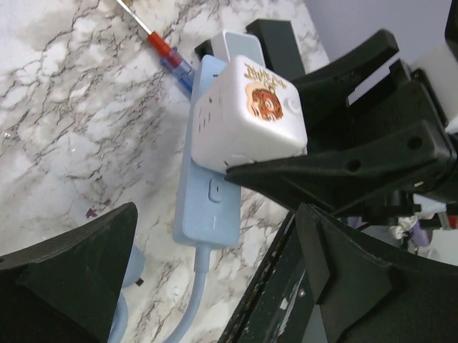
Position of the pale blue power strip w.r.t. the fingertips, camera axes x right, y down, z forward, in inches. -0.4, 0.3, 1.6
